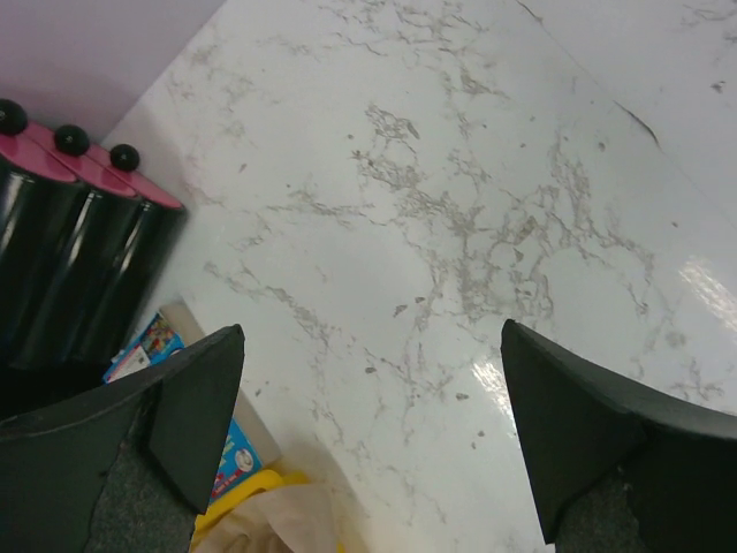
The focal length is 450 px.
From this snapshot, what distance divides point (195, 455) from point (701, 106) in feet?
1.300

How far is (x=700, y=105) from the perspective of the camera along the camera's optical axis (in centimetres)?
32.8

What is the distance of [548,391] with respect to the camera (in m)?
0.110

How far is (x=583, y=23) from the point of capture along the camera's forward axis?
0.360m

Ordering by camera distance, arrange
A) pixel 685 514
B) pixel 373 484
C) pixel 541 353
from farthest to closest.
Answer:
pixel 373 484
pixel 541 353
pixel 685 514

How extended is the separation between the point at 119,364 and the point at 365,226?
1.052 feet

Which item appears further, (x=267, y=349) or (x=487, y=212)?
(x=267, y=349)

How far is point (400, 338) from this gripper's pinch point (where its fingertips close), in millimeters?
260

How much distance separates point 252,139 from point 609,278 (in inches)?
14.37

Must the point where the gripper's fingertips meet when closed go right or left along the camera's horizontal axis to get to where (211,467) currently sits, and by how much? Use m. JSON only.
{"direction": "left", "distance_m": 0.043}

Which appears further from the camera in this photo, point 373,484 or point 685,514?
point 373,484

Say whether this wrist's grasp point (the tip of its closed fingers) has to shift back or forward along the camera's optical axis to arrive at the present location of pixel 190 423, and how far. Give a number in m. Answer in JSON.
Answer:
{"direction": "back", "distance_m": 0.042}

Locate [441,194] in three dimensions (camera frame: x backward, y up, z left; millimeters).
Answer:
(-397, 74, -59)

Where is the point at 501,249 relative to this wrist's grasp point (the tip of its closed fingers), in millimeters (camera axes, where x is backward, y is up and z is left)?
(-227, 43, -107)

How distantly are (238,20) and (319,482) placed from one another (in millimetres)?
489

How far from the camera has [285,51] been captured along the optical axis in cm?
46.4

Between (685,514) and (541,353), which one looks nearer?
(685,514)

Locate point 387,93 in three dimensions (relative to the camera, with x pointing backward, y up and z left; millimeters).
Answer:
(-420, 172, -12)

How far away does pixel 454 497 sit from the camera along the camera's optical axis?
0.382 m

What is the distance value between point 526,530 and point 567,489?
1.031 ft

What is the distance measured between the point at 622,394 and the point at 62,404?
10.9 centimetres

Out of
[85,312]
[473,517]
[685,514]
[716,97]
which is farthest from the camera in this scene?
[85,312]

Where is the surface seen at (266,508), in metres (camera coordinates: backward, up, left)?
(-0.373, -0.191, 0.090)

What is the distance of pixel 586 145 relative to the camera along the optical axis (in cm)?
35.6

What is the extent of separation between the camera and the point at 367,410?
0.414 meters

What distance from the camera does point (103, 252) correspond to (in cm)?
42.5

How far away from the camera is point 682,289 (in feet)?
1.076
